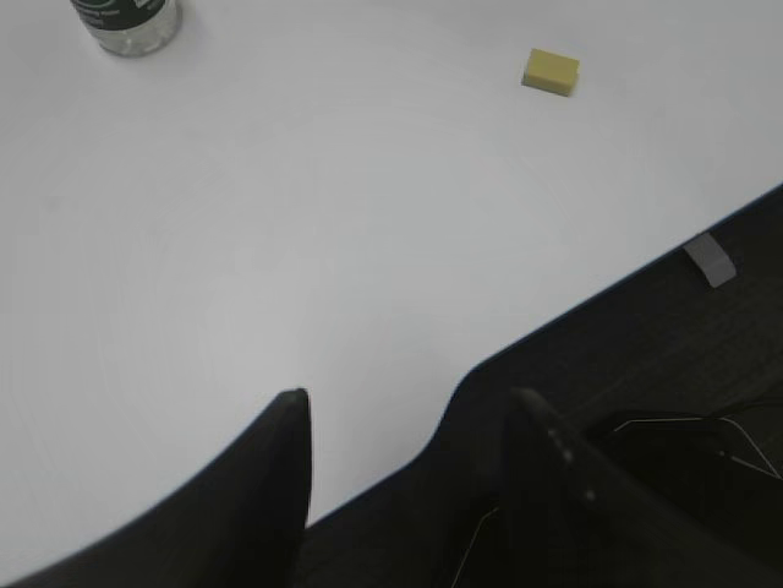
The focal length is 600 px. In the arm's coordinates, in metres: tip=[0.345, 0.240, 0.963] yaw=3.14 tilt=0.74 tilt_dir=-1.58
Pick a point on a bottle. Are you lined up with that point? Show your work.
Bottle: pixel (129, 27)
Where the gripper would land if lowered straight down: (393, 478)
Offset right in the image ≈ -0.164 m
Offset up in the image ≈ 0.259 m
Image right, in the arm's axes = (cos(yaw), sin(yaw)) = (cos(3.14), sin(3.14)) = (-1.000, 0.002)
Image up, in the arm's axes = (-sin(yaw), cos(yaw)) = (-0.002, -1.000)
Move = offset right × image right + offset up × image up = -0.164 × (-1.000, 0.002) + 0.259 × (-0.002, -1.000) = (0.163, -0.259) m
Goal = tip + move = (0.345, 0.240) + (0.163, -0.259) = (0.508, -0.019) m
Length of the move = √(0.163² + (-0.259)²) = 0.306 m
Lined up (within 0.02 m)? 0.306 ≥ 0.02, so no
